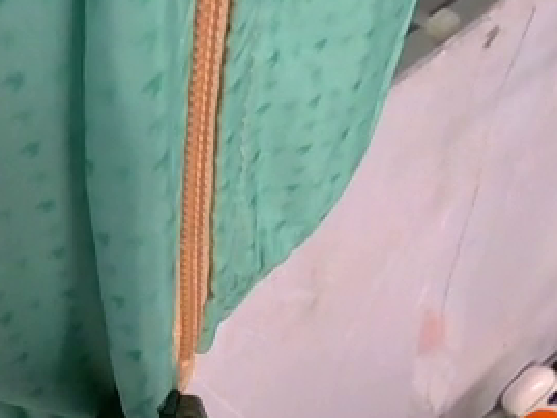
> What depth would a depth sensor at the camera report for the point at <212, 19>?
Its depth is about 11.4 cm.
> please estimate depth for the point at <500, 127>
Roughly 31.7 cm from the viewpoint.
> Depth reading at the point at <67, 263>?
The depth is 12.0 cm.
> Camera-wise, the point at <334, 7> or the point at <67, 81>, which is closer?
The point at <67, 81> is closest.
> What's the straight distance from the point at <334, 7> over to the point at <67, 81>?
roughly 5.1 cm
